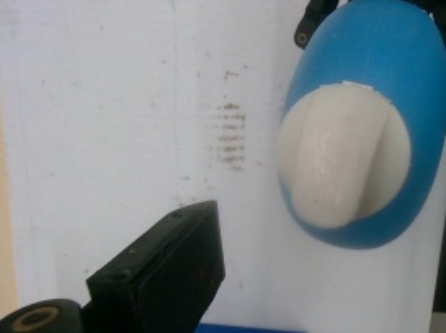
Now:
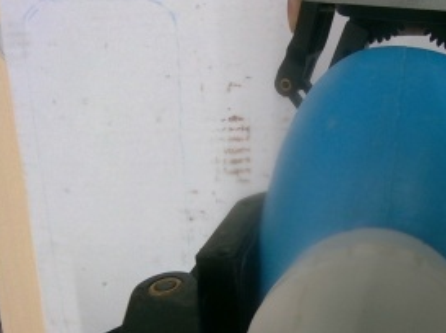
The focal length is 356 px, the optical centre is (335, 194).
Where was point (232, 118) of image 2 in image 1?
[228, 106]
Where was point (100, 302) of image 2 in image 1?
[81, 290]
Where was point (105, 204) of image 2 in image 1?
[92, 189]
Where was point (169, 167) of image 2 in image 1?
[161, 152]
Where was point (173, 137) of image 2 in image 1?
[167, 123]
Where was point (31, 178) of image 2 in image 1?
[14, 160]
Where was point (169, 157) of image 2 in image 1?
[161, 143]
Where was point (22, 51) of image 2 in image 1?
[10, 29]
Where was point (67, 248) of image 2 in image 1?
[49, 234]
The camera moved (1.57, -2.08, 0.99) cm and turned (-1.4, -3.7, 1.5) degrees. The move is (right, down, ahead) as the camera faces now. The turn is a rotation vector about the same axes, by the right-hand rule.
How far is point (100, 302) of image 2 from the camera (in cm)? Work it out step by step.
Match in image 1: (81, 290)
Lens distortion: small
With the camera's turn undone = (81, 290) rotated by (1.4, 3.7, -1.5) degrees = (118, 283)
Parallax in y = 283 − 302 = -19 px
Pixels from centre = 283 − 194 = 89 px
Depth = (focal length × move down − pixels from centre × move ahead) ÷ parallax = (356 × (-2.08) − 89 × 0.99) ÷ (-19) = (-740.48 − 88.11) ÷ (-19) = -828.59 ÷ (-19) = 43.6 cm
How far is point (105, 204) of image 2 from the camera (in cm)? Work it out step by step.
Match in image 1: (92, 189)
Lens distortion: small
With the camera's turn undone = (92, 189) rotated by (1.4, 3.7, -1.5) degrees = (124, 186)
Parallax in x = 124 − 105 = 19 px
Pixels from centre = 124 − 335 = -211 px
Depth = (focal length × move right − pixels from centre × move ahead) ÷ parallax = (356 × 1.57 − (-211) × 0.99) ÷ 19 = (558.92 − (-208.89)) ÷ 19 = 767.81 ÷ 19 = 40.4 cm
